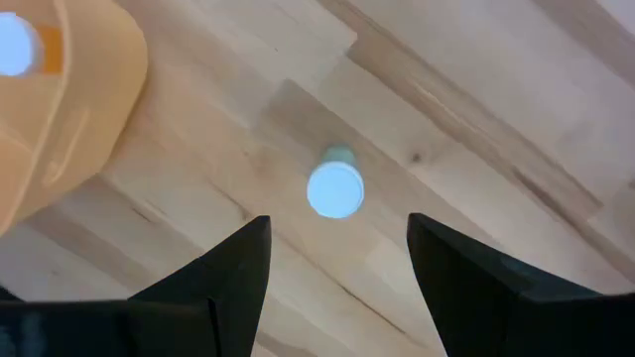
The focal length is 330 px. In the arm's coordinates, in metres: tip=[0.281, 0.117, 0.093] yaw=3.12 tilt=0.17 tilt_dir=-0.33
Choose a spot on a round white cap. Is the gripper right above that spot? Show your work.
Round white cap: at (335, 181)
Spot straight below the gripper: (354, 187)
Error right in the picture ≈ -0.009 m
Error up in the picture ≈ 0.002 m
Picture right, in the arm's axes = (cos(yaw), sin(yaw)) = (cos(3.12), sin(3.12)) = (-1.000, 0.022)
Picture up, in the arm's axes = (-sin(yaw), cos(yaw)) = (-0.022, -1.000)
Move = error right · picture right + error up · picture up = -0.009 · (-1.000, 0.022) + 0.002 · (-0.022, -1.000) = (0.009, -0.002) m
Goal = tip + move = (0.281, 0.117) + (0.009, -0.002) = (0.290, 0.115) m
Length of the move = √(0.009² + (-0.002)²) = 0.009 m
Lined up (within 0.02 m)? 0.009 < 0.02, so yes
